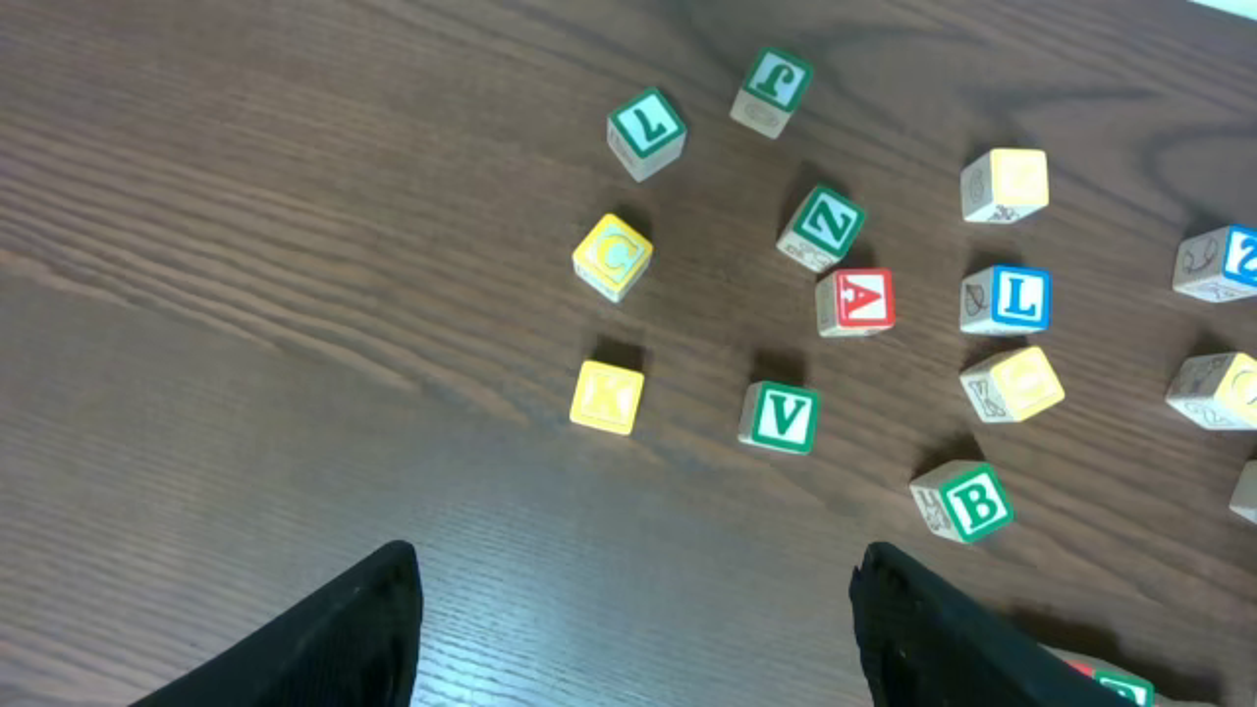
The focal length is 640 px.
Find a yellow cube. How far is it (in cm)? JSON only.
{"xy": [1010, 383], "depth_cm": 31.6}
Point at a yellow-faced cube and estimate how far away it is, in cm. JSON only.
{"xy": [613, 254], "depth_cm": 31.4}
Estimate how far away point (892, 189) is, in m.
0.357
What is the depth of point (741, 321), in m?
0.344
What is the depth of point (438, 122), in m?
0.350
